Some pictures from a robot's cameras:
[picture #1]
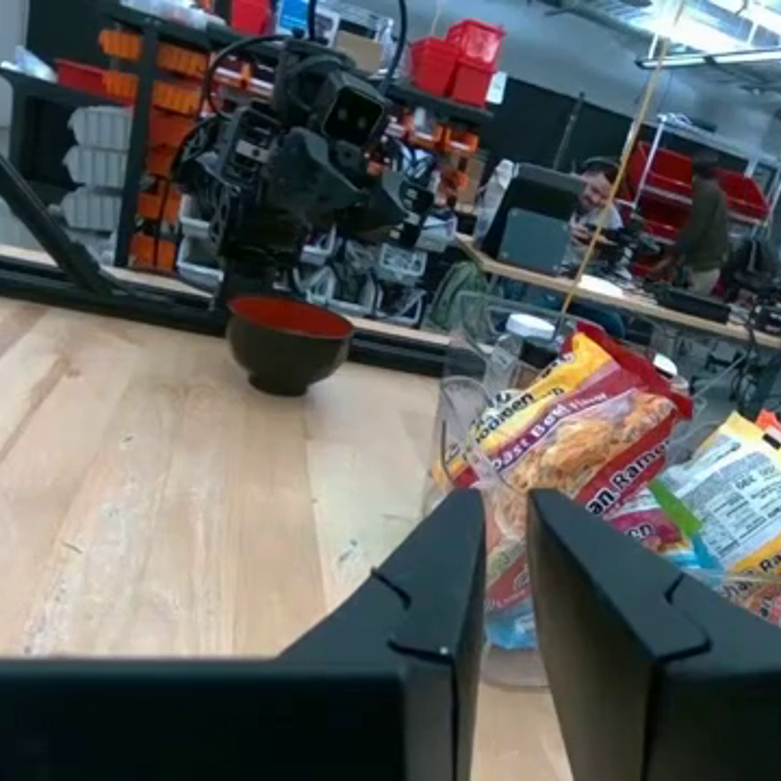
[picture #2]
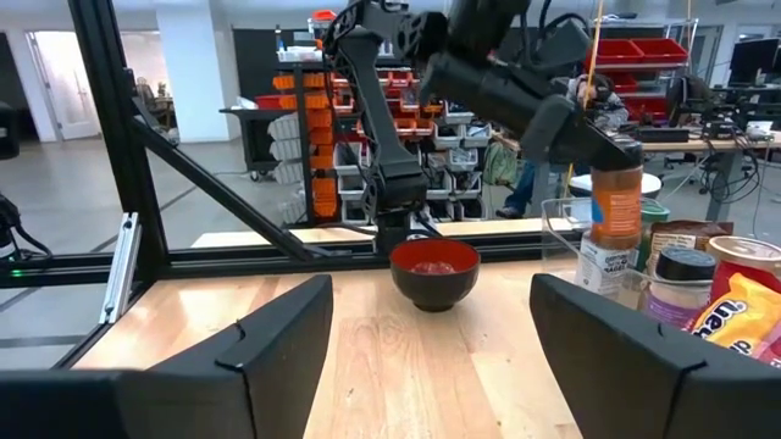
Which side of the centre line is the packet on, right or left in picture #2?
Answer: right
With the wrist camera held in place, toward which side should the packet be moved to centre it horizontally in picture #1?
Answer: left
